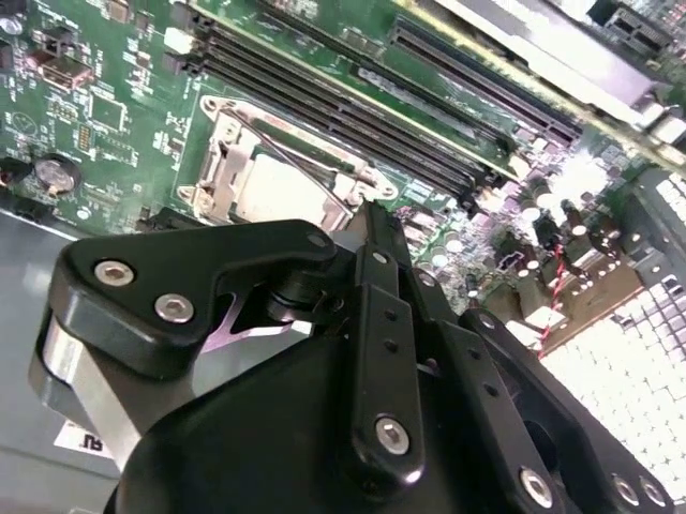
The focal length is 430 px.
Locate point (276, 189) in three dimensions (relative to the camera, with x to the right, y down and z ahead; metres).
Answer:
(-0.033, -0.033, 0.213)

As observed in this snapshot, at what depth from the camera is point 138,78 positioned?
19.0 cm

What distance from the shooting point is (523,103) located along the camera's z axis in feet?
0.55

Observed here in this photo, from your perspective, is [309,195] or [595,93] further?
[309,195]

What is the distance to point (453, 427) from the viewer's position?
7.9cm

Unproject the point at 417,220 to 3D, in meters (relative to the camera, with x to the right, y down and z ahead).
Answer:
(0.039, -0.018, 0.217)

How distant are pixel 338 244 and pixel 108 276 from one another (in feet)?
0.21

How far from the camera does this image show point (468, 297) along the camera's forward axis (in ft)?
0.85

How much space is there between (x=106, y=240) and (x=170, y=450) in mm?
42

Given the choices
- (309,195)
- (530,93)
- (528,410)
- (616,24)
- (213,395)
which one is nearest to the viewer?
(213,395)

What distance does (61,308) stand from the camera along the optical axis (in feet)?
0.23

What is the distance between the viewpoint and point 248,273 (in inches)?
3.69

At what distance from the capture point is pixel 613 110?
0.11m

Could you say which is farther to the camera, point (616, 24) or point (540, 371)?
point (616, 24)

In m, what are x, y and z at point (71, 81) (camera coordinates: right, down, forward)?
(-0.117, -0.075, 0.181)

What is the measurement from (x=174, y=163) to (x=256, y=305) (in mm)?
142

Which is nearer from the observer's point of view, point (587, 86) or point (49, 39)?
point (587, 86)

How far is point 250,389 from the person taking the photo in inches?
2.67

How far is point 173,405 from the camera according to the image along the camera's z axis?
69 millimetres

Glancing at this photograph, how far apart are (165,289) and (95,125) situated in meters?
0.18

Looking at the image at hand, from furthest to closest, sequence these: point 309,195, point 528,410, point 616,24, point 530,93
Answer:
point 309,195, point 530,93, point 616,24, point 528,410

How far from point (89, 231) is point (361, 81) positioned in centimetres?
20.0

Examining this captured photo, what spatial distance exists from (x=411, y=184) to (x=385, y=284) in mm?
114
